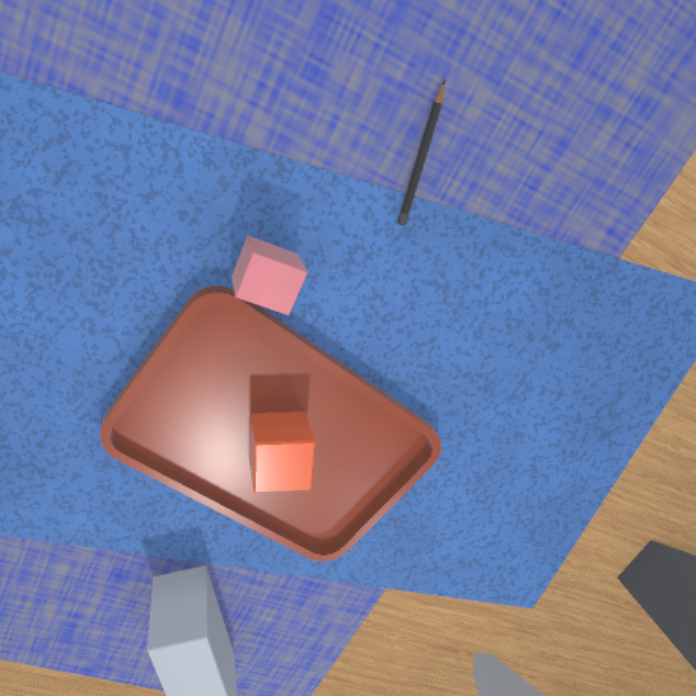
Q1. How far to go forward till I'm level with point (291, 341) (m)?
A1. Projected onto the approach axis, the distance from the fingertips to point (291, 341) comes to 0.344 metres.

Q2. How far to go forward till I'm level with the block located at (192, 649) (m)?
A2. Projected onto the approach axis, the distance from the fingertips to the block located at (192, 649) comes to 0.288 metres.

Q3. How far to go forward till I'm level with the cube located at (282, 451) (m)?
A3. Projected onto the approach axis, the distance from the fingertips to the cube located at (282, 451) comes to 0.315 metres.

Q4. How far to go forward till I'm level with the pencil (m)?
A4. Projected onto the approach axis, the distance from the fingertips to the pencil comes to 0.354 metres.

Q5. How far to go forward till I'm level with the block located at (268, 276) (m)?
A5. Projected onto the approach axis, the distance from the fingertips to the block located at (268, 276) comes to 0.306 metres.

